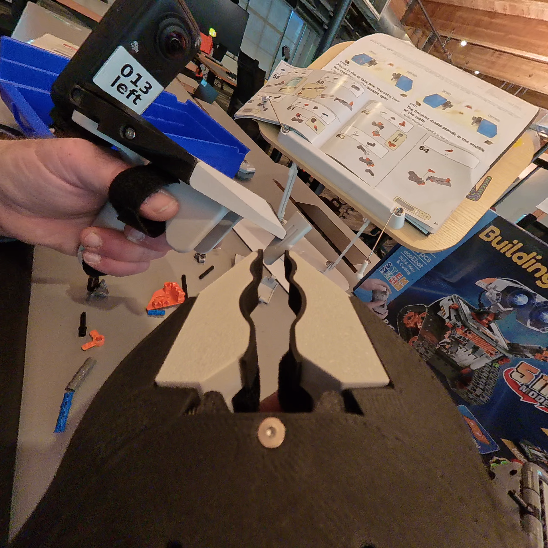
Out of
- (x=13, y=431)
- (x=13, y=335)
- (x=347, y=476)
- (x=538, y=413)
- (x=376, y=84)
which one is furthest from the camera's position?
(x=376, y=84)

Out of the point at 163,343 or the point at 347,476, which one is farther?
the point at 163,343

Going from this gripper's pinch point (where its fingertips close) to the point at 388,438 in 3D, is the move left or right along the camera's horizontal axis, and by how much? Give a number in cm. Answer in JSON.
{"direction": "right", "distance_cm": 2.4}

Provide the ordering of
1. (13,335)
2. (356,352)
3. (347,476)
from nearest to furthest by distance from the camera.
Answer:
(347,476)
(356,352)
(13,335)

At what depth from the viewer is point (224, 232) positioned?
173mm

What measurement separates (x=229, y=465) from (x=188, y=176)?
13.2cm

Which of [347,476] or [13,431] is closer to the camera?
[347,476]

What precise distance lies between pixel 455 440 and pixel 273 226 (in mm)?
121

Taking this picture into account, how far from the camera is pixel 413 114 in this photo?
0.326m

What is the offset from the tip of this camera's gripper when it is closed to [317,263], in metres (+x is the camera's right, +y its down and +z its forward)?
(0.084, -0.006, 0.295)

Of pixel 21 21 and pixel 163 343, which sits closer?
pixel 163 343

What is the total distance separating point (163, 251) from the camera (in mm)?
192

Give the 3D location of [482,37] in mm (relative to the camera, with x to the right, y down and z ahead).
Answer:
(3814, -4320, 4200)

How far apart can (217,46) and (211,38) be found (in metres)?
0.327

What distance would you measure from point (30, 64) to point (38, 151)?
36.4 cm

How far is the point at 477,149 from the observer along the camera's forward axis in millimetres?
303

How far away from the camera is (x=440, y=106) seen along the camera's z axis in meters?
0.325

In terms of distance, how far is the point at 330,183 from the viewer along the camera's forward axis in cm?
31.8

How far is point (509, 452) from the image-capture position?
0.270 m

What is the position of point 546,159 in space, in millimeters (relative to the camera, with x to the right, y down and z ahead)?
(5398, -2268, 4550)

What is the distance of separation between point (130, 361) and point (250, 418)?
41 millimetres

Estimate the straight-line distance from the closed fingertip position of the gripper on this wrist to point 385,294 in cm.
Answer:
31.2

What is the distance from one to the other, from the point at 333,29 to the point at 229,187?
3.677 ft

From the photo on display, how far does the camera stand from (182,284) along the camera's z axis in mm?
278

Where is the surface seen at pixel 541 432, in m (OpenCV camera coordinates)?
(0.293, 0.174, 0.252)

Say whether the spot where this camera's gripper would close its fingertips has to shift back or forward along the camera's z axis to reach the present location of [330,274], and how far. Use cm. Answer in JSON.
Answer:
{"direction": "forward", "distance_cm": 30.0}

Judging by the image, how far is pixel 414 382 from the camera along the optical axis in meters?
0.064
